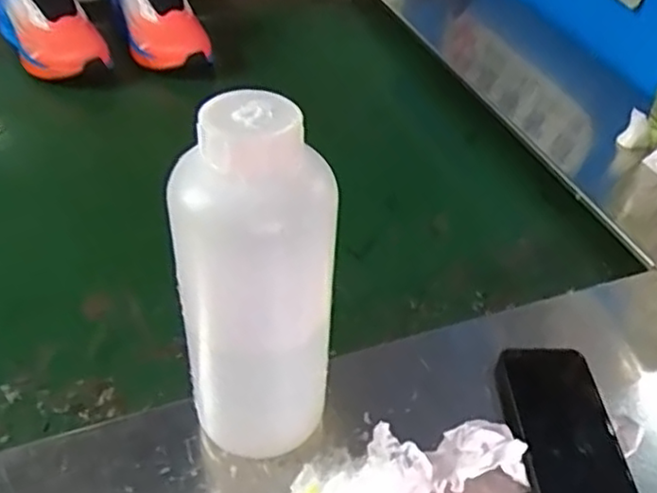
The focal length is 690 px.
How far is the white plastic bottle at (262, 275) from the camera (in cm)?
41.9
